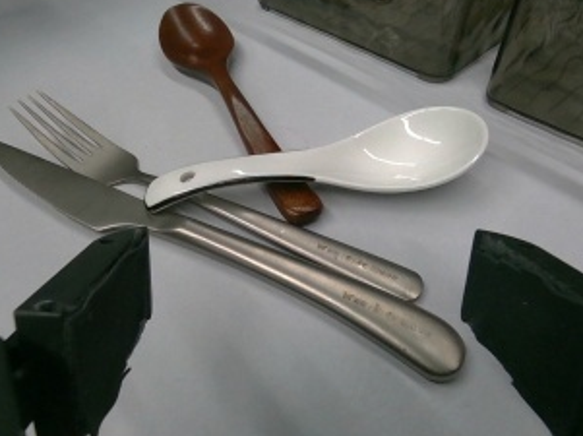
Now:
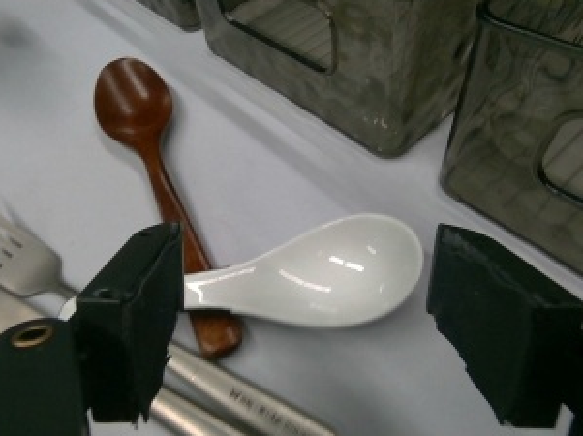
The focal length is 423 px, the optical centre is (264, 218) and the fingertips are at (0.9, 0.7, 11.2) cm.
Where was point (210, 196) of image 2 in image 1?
[275, 110]
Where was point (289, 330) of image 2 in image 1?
[366, 201]
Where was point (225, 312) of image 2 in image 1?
[306, 184]
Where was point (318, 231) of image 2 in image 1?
[387, 122]
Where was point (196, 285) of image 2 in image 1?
[276, 162]
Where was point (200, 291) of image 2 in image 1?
[280, 166]
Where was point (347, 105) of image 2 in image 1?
[401, 33]
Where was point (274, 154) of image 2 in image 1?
[331, 80]
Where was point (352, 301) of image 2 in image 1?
[426, 171]
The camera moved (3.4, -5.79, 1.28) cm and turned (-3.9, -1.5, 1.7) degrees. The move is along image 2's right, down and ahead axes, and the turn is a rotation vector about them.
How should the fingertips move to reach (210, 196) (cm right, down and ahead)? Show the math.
Same point in image 1: (275, 110)
Lens distortion: small
With the camera's turn undone = (275, 110) rotated by (3.9, 1.5, -1.7) degrees = (283, 78)
Parallax in y = 78 - 196 = -118 px
Pixels from centre = 78 - 218 = -140 px
Depth = (focal length · move down - pixels from centre · move ahead) / parallax = (423 · (-5.79) - (-140) · 1.28) / (-118) = (-2449.17 - (-179.2)) / (-118) = -2269.97 / (-118) = 19.2 cm
Right of the camera = (x - centre x) · depth / focal length = (210 - 264) · 19.2 / 423 = -2.5 cm
Down from the camera = (y - centre y) · depth / focal length = (196 - 218) · 19.2 / 423 = -1.0 cm
From the fingertips = (right, down, depth) - fingertips = (-2.5, -1.0, 19.2) - (0.9, 0.7, 11.2) = (-3.4, -1.7, 8.0) cm
Between the fingers? no
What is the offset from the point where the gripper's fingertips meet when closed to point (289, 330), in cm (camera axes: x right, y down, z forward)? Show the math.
Same point in image 1: (366, 201)
Lens distortion: small
With the camera's turn undone = (366, 201) rotated by (3.9, 1.5, -1.7) degrees = (377, 169)
Parallax in y = 169 - 330 = -161 px
Pixels from centre = 169 - 218 = -49 px
Depth = (focal length · move down - pixels from centre · move ahead) / parallax = (423 · (-5.79) - (-49) · 1.28) / (-161) = (-2449.17 - (-62.72)) / (-161) = -2386.45 / (-161) = 14.8 cm
Right of the camera = (x - centre x) · depth / focal length = (289 - 264) · 14.8 / 423 = 0.9 cm
Down from the camera = (y - centre y) · depth / focal length = (330 - 218) · 14.8 / 423 = 3.9 cm
From the fingertips = (right, down, depth) - fingertips = (0.9, 3.9, 14.8) - (0.9, 0.7, 11.2) = (0.0, 3.2, 3.6) cm
Between the fingers? no
